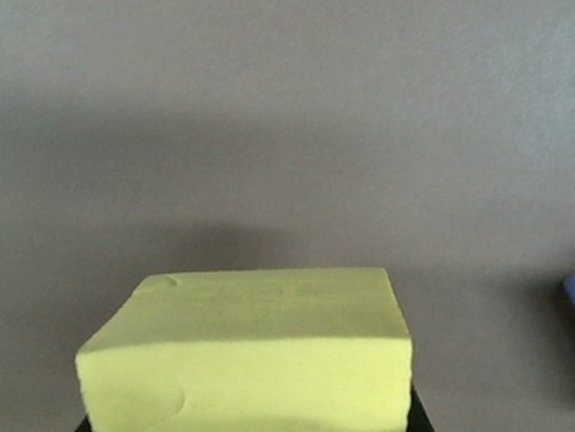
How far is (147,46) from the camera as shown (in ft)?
0.867

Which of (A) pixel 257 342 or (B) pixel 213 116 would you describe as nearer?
(A) pixel 257 342

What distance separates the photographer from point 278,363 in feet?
0.404

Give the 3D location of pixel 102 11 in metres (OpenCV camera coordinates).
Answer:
(-0.075, -0.084, 0.264)

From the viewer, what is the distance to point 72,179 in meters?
0.275

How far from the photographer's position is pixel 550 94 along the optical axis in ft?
0.832

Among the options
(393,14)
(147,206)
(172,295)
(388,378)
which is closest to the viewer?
(388,378)

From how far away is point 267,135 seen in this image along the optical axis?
0.265 metres

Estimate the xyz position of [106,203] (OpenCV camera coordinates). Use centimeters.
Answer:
(-7.5, -0.6, 27.5)

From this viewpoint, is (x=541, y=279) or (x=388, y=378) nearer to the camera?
(x=388, y=378)

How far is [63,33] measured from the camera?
0.266m

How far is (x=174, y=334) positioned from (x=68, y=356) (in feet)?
0.574

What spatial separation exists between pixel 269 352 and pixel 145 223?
16.3 cm

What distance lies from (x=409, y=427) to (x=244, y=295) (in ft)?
0.161

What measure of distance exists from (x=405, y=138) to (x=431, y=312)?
0.234 feet

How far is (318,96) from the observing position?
0.261 meters

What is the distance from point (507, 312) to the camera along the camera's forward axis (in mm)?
269

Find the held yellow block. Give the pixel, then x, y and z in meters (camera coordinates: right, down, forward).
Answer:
(247,364), at (-0.007, 0.027, 0.124)
